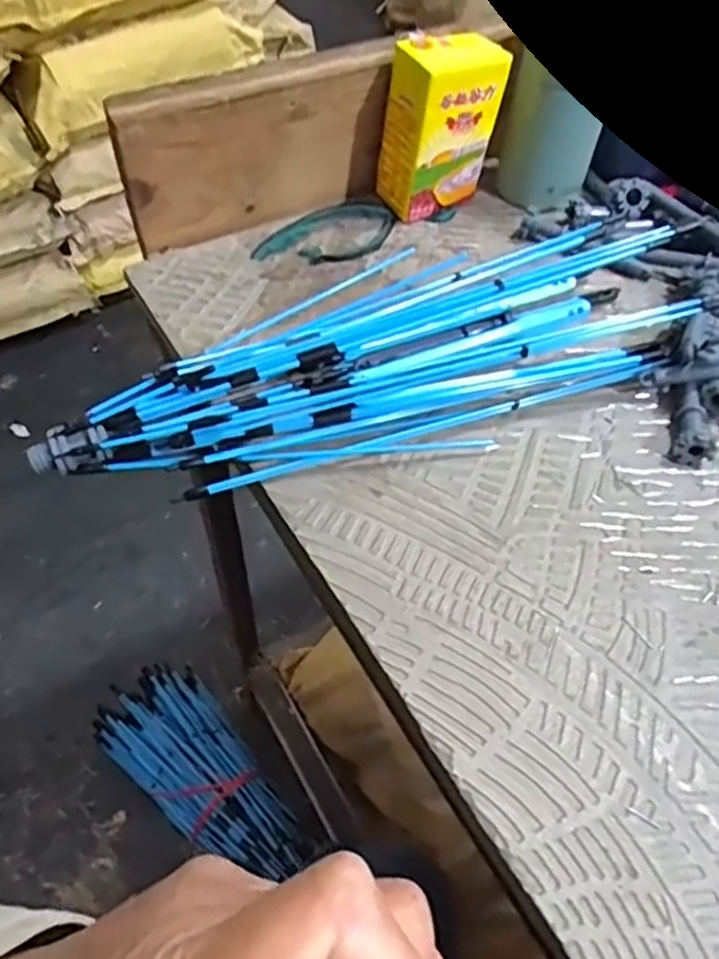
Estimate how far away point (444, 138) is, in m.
0.477
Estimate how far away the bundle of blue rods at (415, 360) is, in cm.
39.8
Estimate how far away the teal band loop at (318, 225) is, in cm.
50.9
